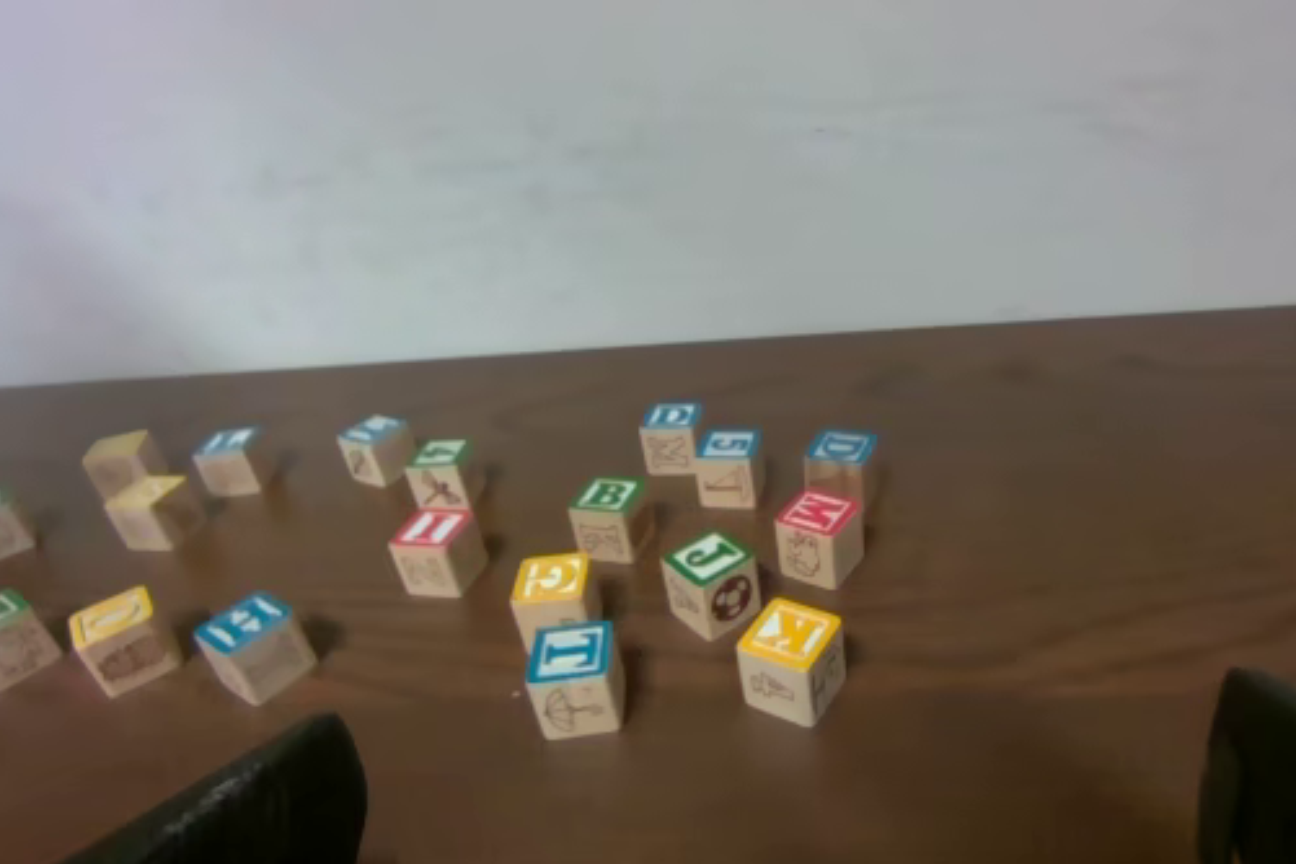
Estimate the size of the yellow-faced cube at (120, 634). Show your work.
Physical size ≈ 4.0 cm
Edges: (104, 601), (144, 682)
Size in pixels = √((144 − 104)² + (682 − 601)²) = 90 px
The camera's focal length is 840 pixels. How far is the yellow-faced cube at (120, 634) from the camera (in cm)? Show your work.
Distance from the camera = focal length × physical size ÷ size in pixels = 840 × 4.0 ÷ 90 = 37.3 cm
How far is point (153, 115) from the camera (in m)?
0.58
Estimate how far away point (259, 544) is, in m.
0.46
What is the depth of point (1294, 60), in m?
0.51
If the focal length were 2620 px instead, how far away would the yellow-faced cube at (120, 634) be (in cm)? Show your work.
Distance from the camera = focal length × physical size ÷ size in pixels = 2620 × 4.0 ÷ 90 = 116.4 cm
